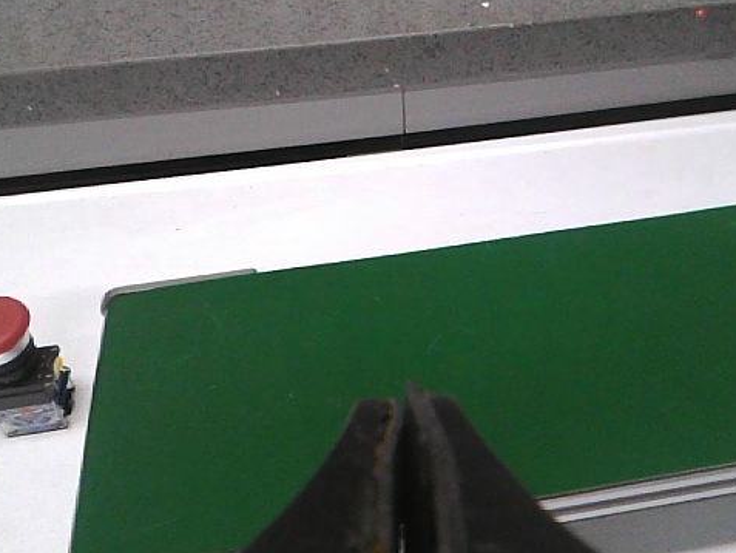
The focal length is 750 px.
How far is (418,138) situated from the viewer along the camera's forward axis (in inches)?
23.04

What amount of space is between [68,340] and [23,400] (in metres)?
0.071

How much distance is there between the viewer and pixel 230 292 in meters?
0.390

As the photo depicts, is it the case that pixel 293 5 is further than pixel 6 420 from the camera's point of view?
Yes

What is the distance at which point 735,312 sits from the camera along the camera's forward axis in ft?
1.169

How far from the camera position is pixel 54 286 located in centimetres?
50.1

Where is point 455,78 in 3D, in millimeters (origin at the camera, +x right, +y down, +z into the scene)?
(64, -143, 544)

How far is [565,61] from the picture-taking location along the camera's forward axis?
543 mm

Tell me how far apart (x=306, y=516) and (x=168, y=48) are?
1.599 feet

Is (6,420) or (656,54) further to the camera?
(656,54)

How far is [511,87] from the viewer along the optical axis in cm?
56.3

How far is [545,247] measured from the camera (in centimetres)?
39.7

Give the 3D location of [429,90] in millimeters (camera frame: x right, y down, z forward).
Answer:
(45, -137, 555)

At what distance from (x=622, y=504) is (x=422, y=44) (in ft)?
1.104

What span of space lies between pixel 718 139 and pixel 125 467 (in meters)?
0.472

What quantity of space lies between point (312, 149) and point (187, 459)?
1.064 feet

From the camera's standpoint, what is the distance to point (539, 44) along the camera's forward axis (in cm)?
52.9

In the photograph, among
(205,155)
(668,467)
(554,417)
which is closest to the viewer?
(668,467)

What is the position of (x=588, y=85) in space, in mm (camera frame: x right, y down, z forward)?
(168, -145, 570)

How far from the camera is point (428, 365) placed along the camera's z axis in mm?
349

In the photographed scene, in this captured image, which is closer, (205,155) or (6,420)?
(6,420)

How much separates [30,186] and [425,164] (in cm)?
29.3

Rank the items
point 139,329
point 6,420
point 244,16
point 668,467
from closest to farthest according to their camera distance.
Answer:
point 668,467 → point 139,329 → point 6,420 → point 244,16
